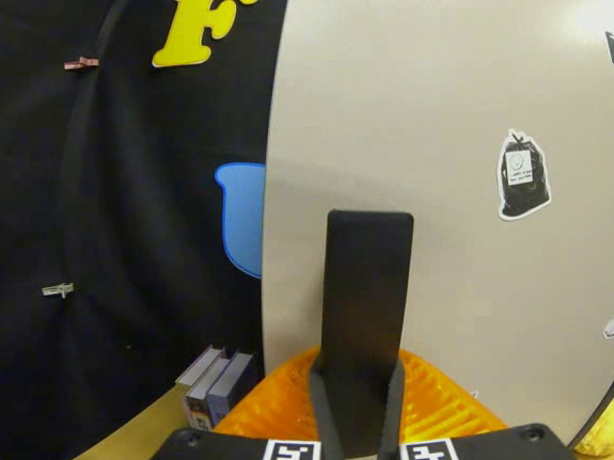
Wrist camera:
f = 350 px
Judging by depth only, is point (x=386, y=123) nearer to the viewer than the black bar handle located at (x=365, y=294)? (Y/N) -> N
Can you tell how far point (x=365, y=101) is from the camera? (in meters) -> ~0.143 meters
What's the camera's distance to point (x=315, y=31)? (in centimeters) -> ~14.1 centimeters
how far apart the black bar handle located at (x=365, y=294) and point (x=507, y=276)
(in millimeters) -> ~86 millimeters
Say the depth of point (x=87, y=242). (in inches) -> ~33.2 inches
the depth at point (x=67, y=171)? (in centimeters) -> ~79.5 centimeters
